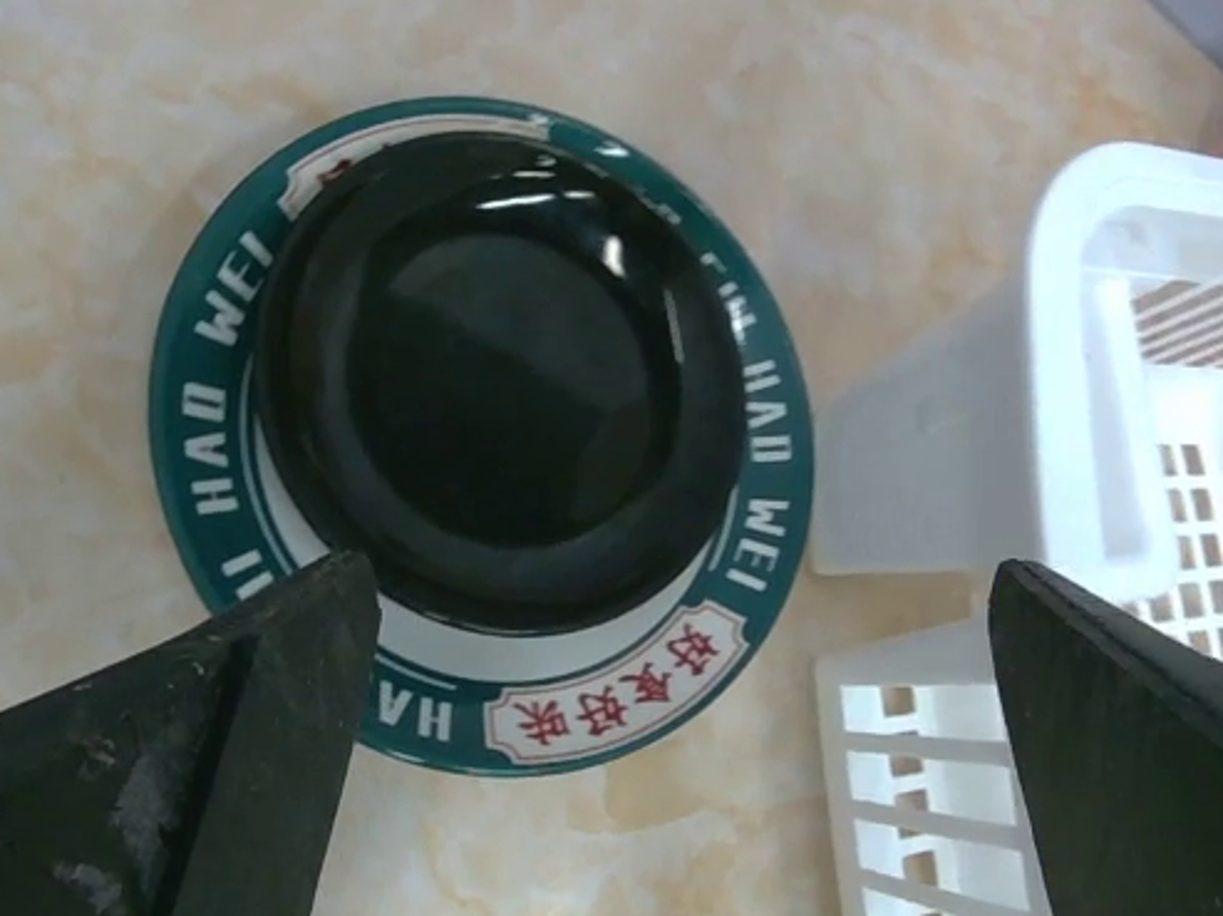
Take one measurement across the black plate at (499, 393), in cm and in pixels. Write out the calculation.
True size: about 14.9 cm
Opposite edges: (303, 211), (693, 553)
Size in the image = sqrt((693 - 303)^2 + (553 - 211)^2) = 519 px
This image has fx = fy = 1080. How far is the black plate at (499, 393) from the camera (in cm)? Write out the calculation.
Distance from the camera = focal length * true size / size in the image = 1080 * 14.9 / 519 = 31.0 cm
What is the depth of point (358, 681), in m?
0.143
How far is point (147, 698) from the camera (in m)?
0.093
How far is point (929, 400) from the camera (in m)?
0.302
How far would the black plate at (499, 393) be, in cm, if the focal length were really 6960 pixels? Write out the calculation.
Distance from the camera = focal length * true size / size in the image = 6960 * 14.9 / 519 = 199.8 cm
